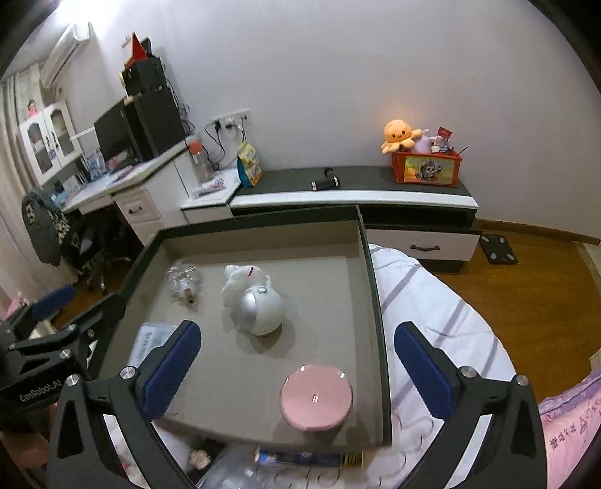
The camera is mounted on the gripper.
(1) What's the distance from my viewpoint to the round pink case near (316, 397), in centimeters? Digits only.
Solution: 12.2
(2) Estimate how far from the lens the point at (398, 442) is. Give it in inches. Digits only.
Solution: 4.9
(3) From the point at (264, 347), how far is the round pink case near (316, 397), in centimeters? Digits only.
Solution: 9.6
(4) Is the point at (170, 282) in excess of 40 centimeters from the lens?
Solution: nope
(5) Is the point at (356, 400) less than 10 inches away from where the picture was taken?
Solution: yep
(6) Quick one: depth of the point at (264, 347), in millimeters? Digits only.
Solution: 208
